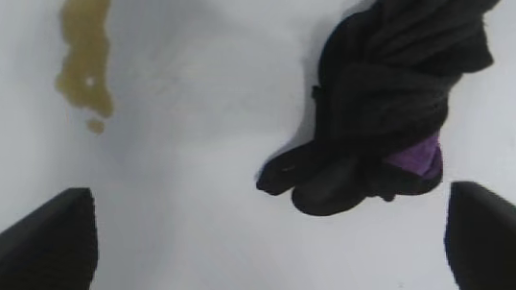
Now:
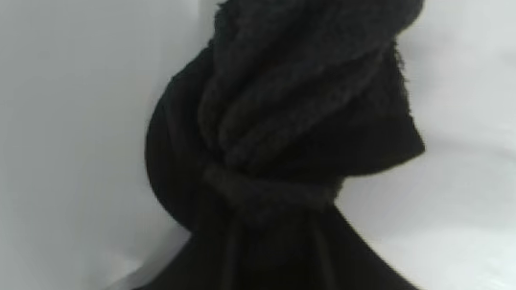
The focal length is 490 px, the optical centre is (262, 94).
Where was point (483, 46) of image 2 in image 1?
out of view
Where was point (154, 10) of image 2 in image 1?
out of view
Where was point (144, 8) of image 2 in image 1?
out of view
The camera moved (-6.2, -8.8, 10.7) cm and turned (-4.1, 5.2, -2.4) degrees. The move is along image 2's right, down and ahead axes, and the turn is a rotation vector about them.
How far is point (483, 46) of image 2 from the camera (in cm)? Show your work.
Same point in image 1: out of view, so can't triangulate
Depth: about 12.9 cm
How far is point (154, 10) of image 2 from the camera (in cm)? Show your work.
Same point in image 1: out of view, so can't triangulate
Depth: about 14.2 cm
